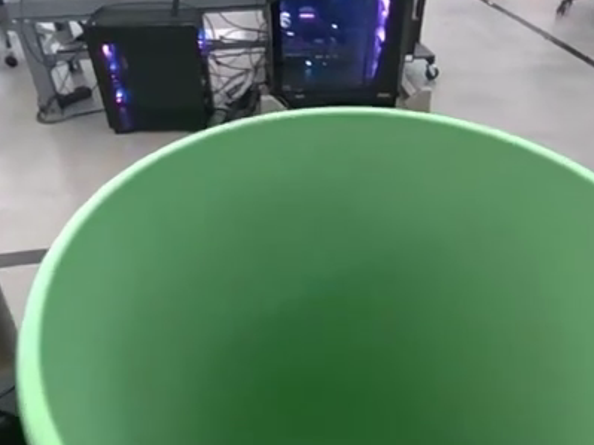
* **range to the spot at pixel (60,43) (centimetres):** 222.0
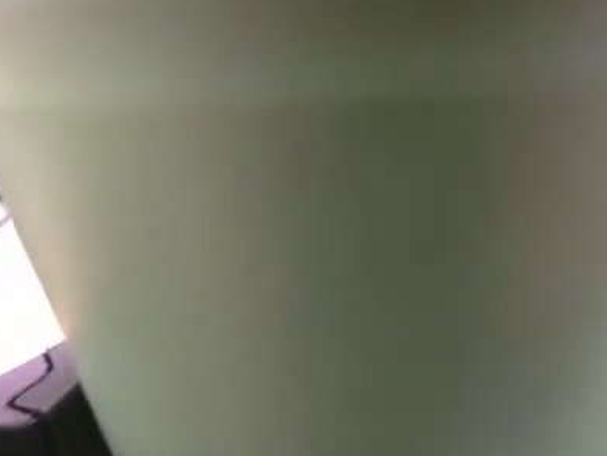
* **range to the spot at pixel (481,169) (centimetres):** 4.2
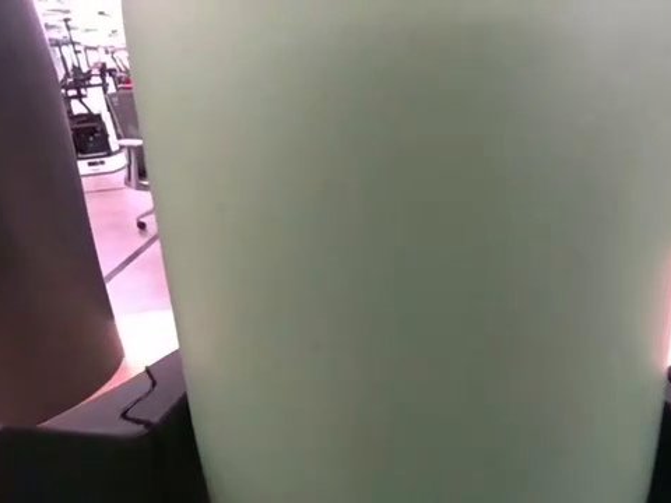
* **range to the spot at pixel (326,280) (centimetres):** 4.6
